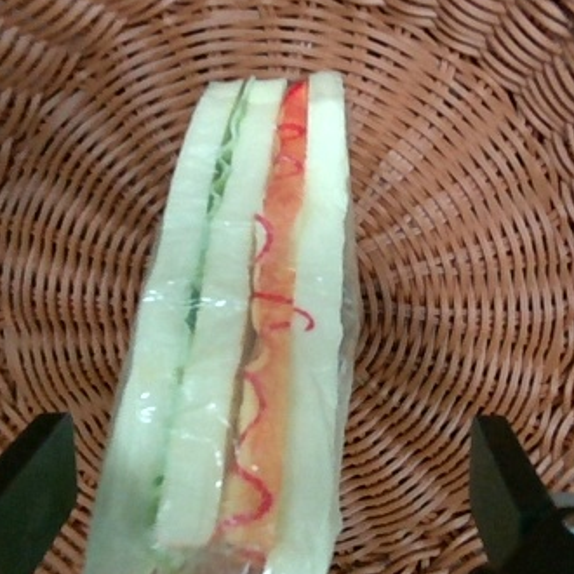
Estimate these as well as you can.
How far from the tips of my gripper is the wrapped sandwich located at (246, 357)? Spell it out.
Two centimetres.

